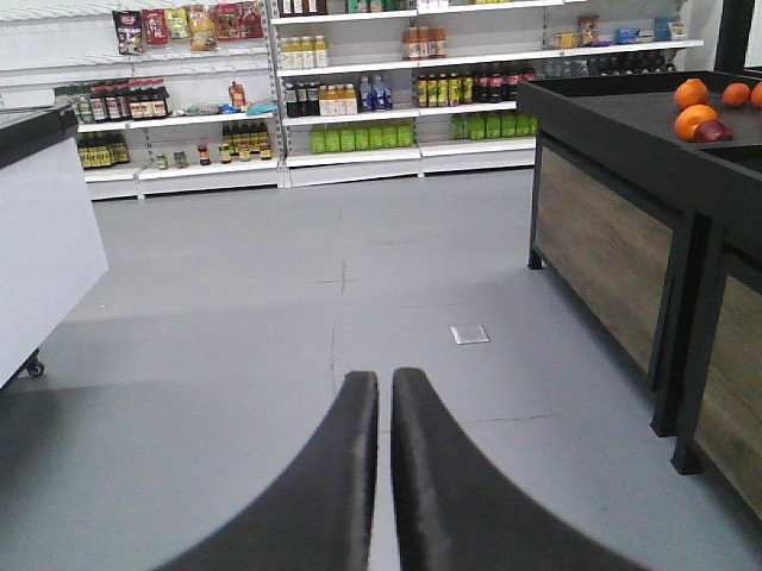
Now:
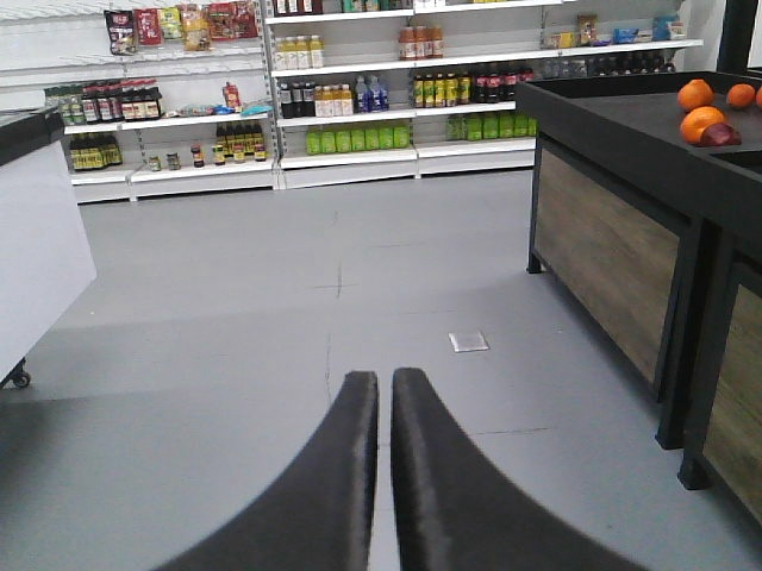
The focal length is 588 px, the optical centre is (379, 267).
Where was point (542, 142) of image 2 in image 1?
[542, 140]
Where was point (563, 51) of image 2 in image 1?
[565, 51]
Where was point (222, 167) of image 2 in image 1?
[228, 165]
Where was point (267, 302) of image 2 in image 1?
[273, 297]
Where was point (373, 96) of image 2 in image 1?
[377, 96]
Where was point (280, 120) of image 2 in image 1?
[285, 119]
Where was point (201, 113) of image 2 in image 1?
[208, 112]
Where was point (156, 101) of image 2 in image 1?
[163, 100]
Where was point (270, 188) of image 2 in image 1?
[275, 186]
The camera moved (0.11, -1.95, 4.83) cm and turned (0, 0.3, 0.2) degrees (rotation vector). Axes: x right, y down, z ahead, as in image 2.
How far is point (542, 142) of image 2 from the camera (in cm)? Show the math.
Same point in image 1: (542, 140)
Lens distortion: small
Without the rotation = (542, 140) rotated by (0, -0.3, -0.2) degrees = (538, 140)
Disparity in x = 538 − 542 = -4 px, too small to triangulate
Depth ≈ 211.5 cm
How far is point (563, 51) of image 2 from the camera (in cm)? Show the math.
Same point in image 1: (565, 51)
Lens distortion: small
Without the rotation = (565, 51) rotated by (0, -0.3, -0.2) degrees = (561, 51)
Disparity in x = 561 − 563 = -2 px, too small to triangulate
Depth ≈ 367.6 cm
